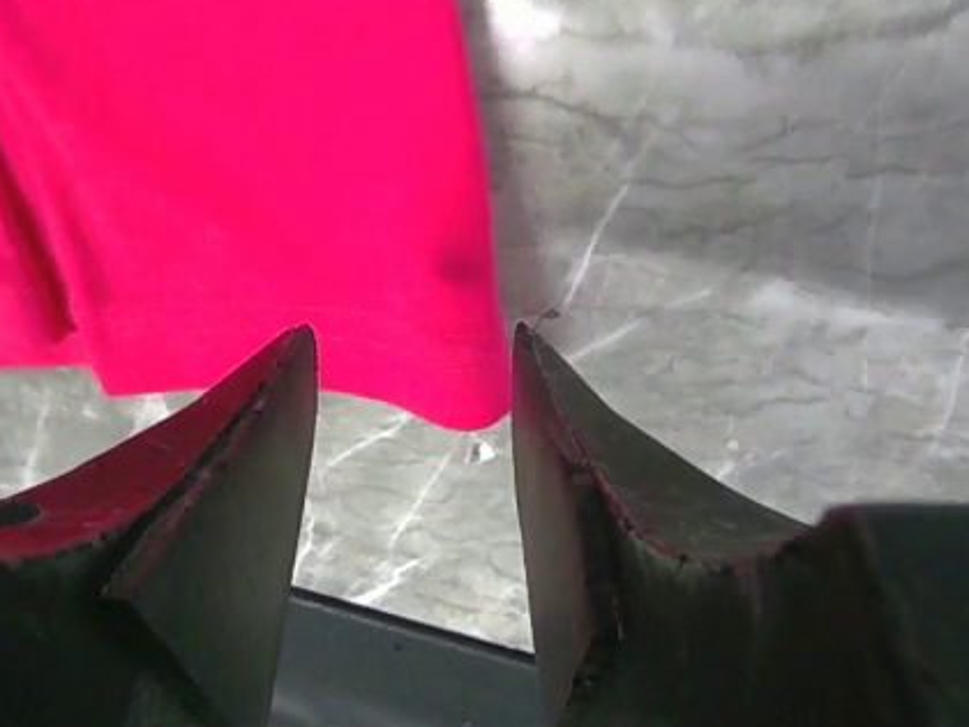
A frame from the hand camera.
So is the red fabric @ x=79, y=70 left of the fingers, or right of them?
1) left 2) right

1

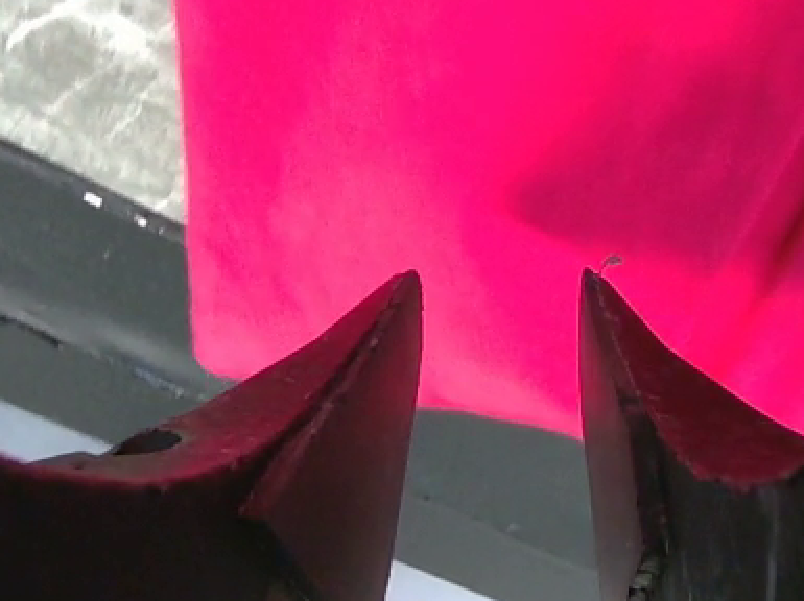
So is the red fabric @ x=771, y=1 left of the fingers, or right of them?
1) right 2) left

1

